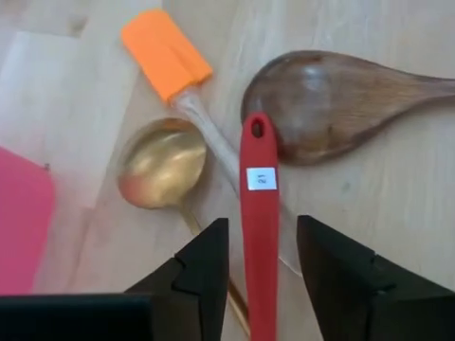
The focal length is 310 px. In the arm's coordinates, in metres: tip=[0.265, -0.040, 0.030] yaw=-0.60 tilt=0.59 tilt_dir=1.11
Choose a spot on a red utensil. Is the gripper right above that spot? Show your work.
Red utensil: at (260, 193)
Going straight down, the gripper lands at: (260, 230)
Error right in the picture ≈ 0.000 m
Error up in the picture ≈ 0.016 m
Picture right, in the arm's axes = (cos(yaw), sin(yaw)) = (cos(-0.60), sin(-0.60)) = (0.825, -0.565)
Picture up, in the arm's axes = (-sin(yaw), cos(yaw)) = (0.565, 0.825)
Move = error right × picture right + error up × picture up = 0.000 × (0.825, -0.565) + 0.016 × (0.565, 0.825) = (0.009, 0.013) m
Target = tip + move = (0.265, -0.040) + (0.009, 0.013) = (0.274, -0.027) m
Length of the move = √(0.009² + 0.013²) = 0.016 m
Lined up (within 0.02 m)? 0.016 < 0.02, so yes
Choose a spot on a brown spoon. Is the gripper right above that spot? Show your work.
Brown spoon: at (331, 96)
Going straight down, the gripper lands at: (260, 230)
Error right in the picture ≈ 0.036 m
Error up in the picture ≈ 0.064 m
Picture right, in the arm's axes = (cos(yaw), sin(yaw)) = (cos(-0.60), sin(-0.60)) = (0.825, -0.565)
Picture up, in the arm's axes = (-sin(yaw), cos(yaw)) = (0.565, 0.825)
Move = error right × picture right + error up × picture up = 0.036 × (0.825, -0.565) + 0.064 × (0.565, 0.825) = (0.066, 0.032) m
Target = tip + move = (0.265, -0.040) + (0.066, 0.032) = (0.331, -0.008) m
Length of the move = √(0.066² + 0.032²) = 0.073 m
Lined up (within 0.02 m)? 0.073 ≥ 0.02, so no
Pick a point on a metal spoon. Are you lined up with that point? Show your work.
Metal spoon: at (165, 155)
Going straight down, the gripper lands at: (260, 230)
Error right in the picture ≈ -0.049 m
Error up in the picture ≈ 0.039 m
Picture right, in the arm's axes = (cos(yaw), sin(yaw)) = (cos(-0.60), sin(-0.60)) = (0.825, -0.565)
Picture up, in the arm's axes = (-sin(yaw), cos(yaw)) = (0.565, 0.825)
Move = error right × picture right + error up × picture up = -0.049 × (0.825, -0.565) + 0.039 × (0.565, 0.825) = (-0.018, 0.060) m
Target = tip + move = (0.265, -0.040) + (-0.018, 0.060) = (0.247, 0.020) m
Length of the move = √((-0.018)² + 0.060²) = 0.063 m
Lined up (within 0.02 m)? 0.063 ≥ 0.02, so no
